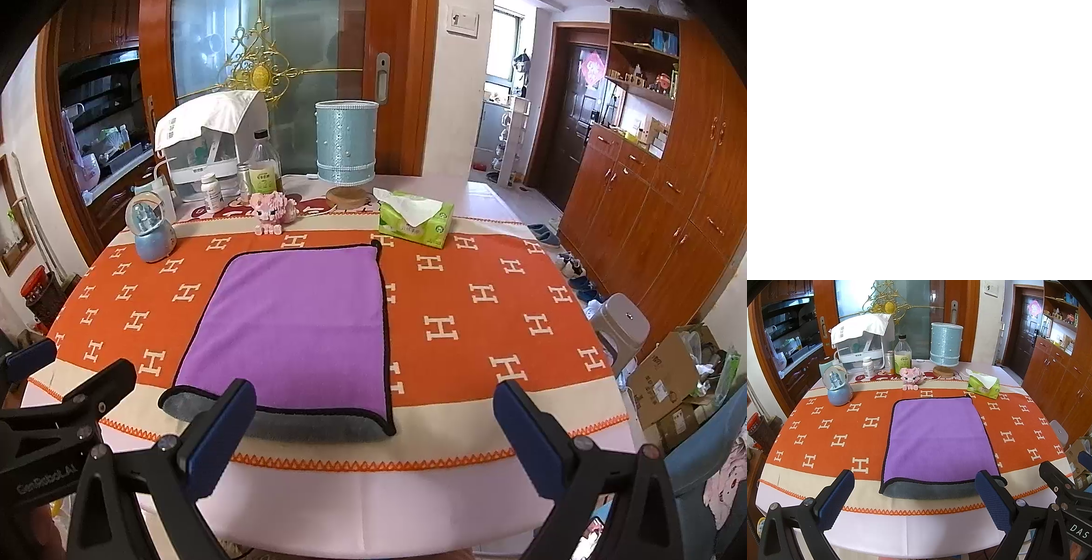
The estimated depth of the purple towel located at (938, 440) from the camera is 383 millimetres.
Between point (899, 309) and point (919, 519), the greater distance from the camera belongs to point (899, 309).
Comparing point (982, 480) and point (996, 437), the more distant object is point (996, 437).
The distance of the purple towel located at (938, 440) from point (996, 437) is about 188 millimetres.
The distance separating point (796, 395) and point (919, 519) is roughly 1686 millimetres.
